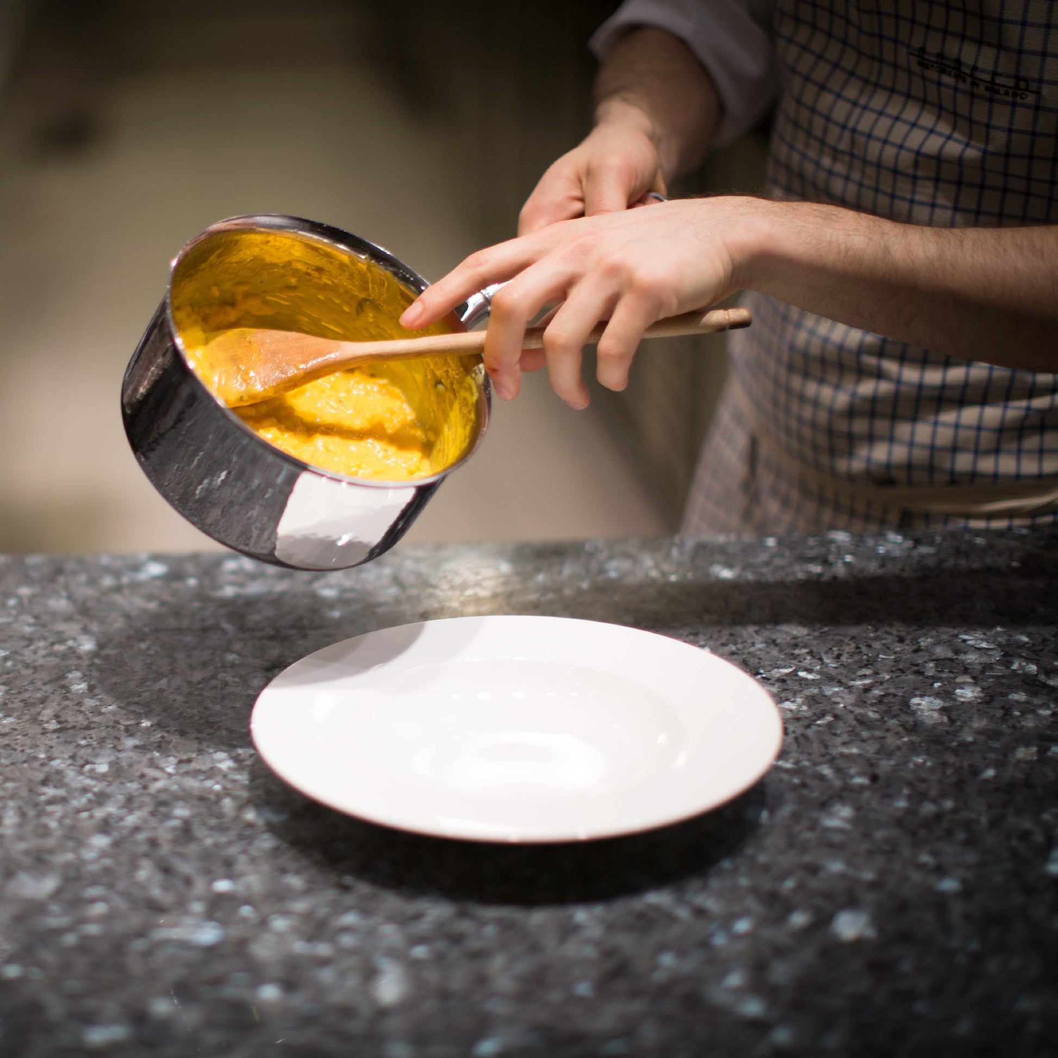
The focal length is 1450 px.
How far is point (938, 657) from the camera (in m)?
0.824
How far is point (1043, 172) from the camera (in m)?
0.957
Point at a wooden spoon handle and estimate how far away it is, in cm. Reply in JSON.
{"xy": [535, 336], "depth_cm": 77.9}
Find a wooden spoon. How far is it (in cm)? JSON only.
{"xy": [319, 355], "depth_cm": 79.0}
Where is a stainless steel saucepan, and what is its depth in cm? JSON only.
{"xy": [236, 454], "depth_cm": 70.2}
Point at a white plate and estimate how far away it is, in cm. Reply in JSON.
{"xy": [517, 727], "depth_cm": 71.1}
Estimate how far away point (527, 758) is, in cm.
68.9
